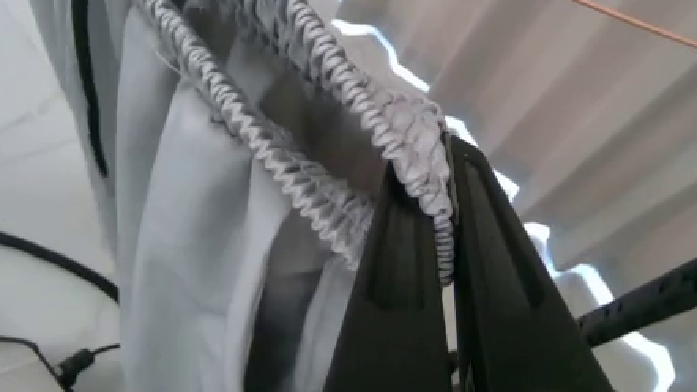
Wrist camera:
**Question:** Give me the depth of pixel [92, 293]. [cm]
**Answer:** 101.3 centimeters.

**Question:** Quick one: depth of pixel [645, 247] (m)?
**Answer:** 1.219 meters.

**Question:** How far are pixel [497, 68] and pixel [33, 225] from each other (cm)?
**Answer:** 112.1 centimeters.

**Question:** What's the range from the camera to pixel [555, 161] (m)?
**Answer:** 1.293 meters.

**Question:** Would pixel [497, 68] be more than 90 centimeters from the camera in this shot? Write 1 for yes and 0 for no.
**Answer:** 1

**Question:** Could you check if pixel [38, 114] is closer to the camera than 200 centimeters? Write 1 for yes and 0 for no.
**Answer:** 1

